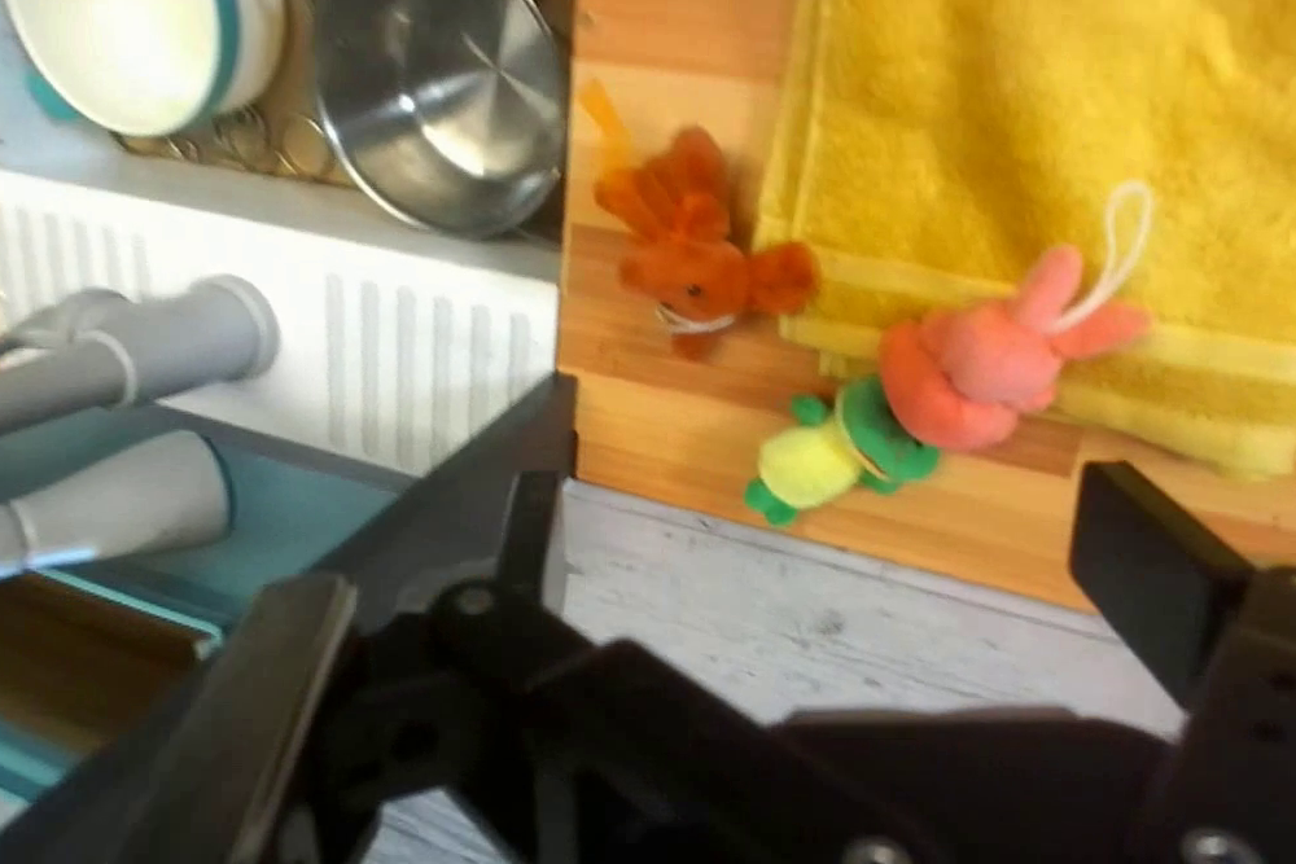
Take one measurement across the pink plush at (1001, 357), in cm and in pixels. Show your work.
Real size ≈ 7.7 cm
Edges: (892, 411), (1113, 302)
Size in the image = √((1113 − 892)² + (411 − 302)²) = 246 px
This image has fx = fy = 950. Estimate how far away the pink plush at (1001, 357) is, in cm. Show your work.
Distance = focal length × real size / size in the image = 950 × 7.7 / 246 = 29.7 cm
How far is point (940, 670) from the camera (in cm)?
38.0
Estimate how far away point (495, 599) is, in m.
0.111
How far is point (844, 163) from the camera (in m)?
0.328
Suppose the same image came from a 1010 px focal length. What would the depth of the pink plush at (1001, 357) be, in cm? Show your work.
Distance = focal length × real size / size in the image = 1010 × 7.7 / 246 = 31.6 cm
